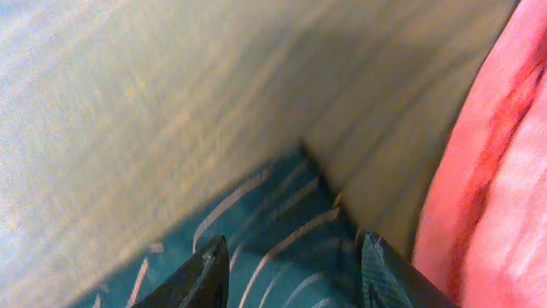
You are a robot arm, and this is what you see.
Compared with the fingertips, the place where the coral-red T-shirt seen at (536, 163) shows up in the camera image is higher.
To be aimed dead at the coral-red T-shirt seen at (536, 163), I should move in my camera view up.
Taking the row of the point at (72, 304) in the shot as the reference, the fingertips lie above it.
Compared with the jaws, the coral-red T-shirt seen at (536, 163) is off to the right.
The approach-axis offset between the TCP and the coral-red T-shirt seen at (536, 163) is 2 cm.
